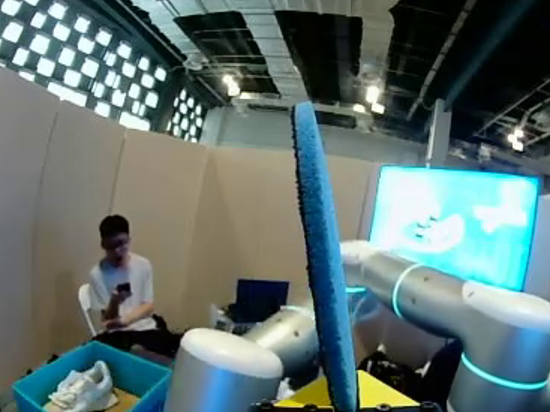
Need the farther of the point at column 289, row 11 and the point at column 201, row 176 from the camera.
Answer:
the point at column 289, row 11
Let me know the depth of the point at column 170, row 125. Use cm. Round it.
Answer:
664 cm
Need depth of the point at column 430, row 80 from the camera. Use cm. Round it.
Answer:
496 cm
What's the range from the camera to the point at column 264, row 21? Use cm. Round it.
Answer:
449 cm
